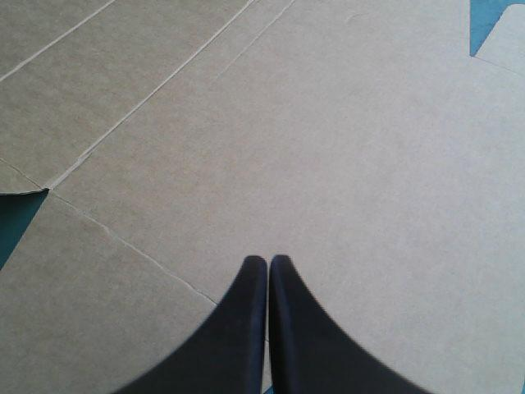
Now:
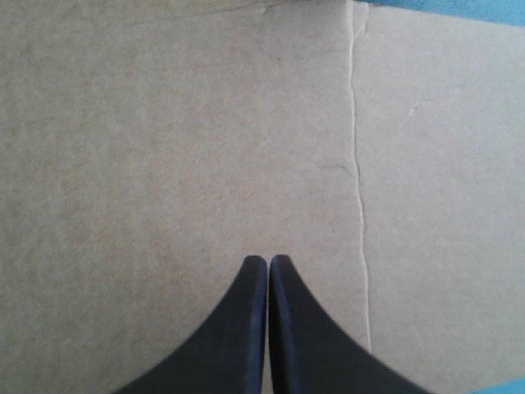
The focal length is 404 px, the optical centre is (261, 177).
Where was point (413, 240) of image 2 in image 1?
[436, 235]
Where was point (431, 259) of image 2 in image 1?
[455, 255]
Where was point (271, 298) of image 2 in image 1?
on the gripper
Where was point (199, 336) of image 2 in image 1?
on the gripper
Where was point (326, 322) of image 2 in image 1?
on the gripper
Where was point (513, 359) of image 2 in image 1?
out of view
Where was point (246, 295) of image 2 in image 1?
on the gripper
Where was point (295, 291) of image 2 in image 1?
on the gripper
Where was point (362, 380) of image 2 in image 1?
on the gripper
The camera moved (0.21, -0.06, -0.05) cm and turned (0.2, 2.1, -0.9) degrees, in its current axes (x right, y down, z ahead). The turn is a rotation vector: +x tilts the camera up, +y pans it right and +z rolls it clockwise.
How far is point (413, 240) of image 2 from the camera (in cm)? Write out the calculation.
In image 1: (436, 235)
Lens distortion: small
Without the rotation = (436, 235) rotated by (-0.2, -2.1, 0.9) degrees = (418, 238)
Disparity in x = 418 - 413 = 5 px, too small to triangulate
Depth by eye ~ 25.7 cm
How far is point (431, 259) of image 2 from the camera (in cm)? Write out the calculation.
In image 1: (455, 255)
Lens distortion: small
Without the rotation = (455, 255) rotated by (-0.2, -2.1, 0.9) degrees = (436, 258)
Disparity in x = 436 - 431 = 5 px, too small to triangulate
Depth by eye ~ 25.1 cm
